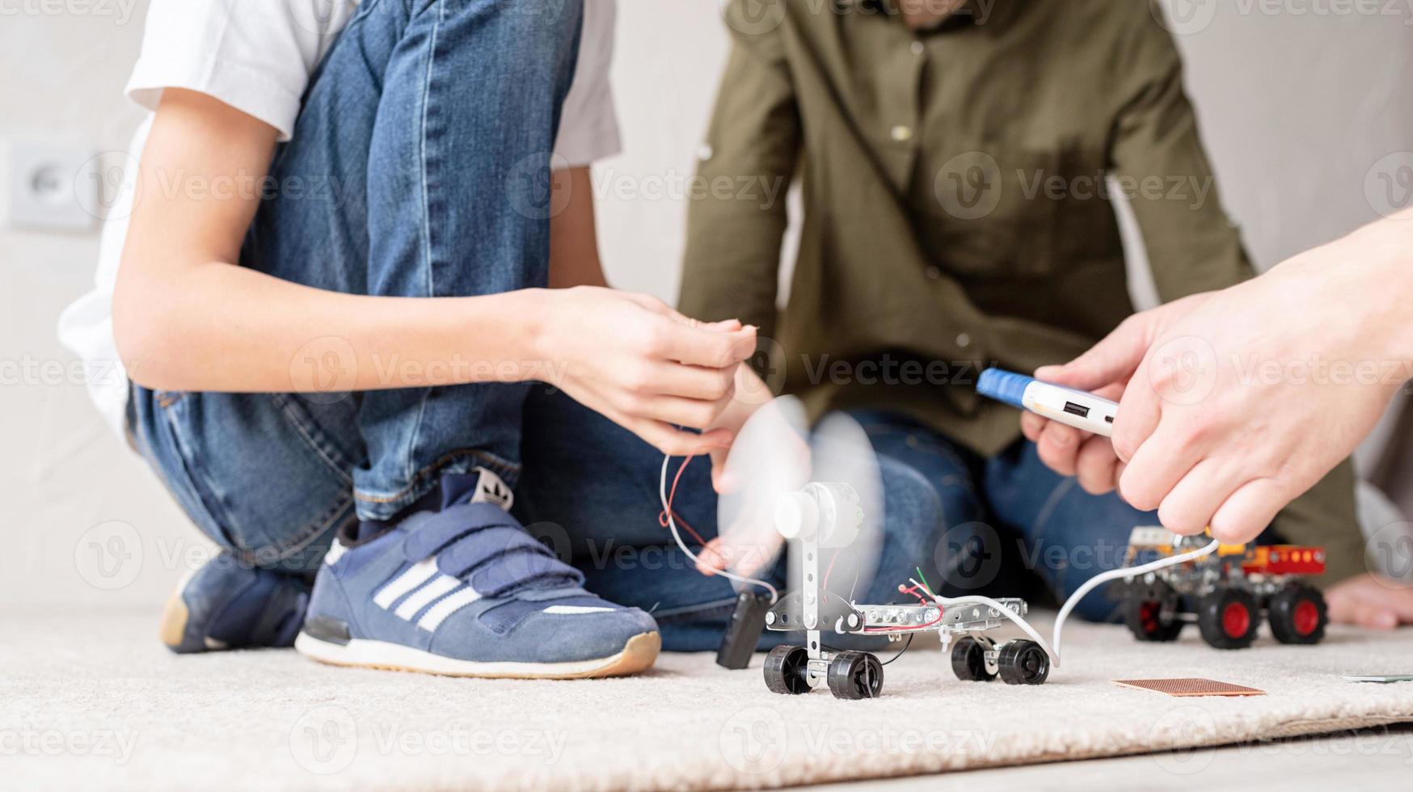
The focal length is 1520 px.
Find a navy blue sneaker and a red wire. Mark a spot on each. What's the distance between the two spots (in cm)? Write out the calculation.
Navy blue sneaker: pixel (470, 600), depth ≈ 101.5 cm
Red wire: pixel (670, 504), depth ≈ 122.8 cm
Offset across the image ≈ 13.8 cm
Depth offset = 122.8 - 101.5 = 21.3 cm
Straight-line distance = sqrt(offset across the image^2 + depth offset^2) = sqrt(13.8^2 + 21.3^2) = 25.4 cm
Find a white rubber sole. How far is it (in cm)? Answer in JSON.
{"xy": [444, 665], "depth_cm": 101.5}
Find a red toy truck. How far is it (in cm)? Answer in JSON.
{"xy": [1224, 591], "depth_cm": 123.2}
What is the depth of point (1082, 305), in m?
1.607
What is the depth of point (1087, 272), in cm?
162.1
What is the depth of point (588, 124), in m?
1.372
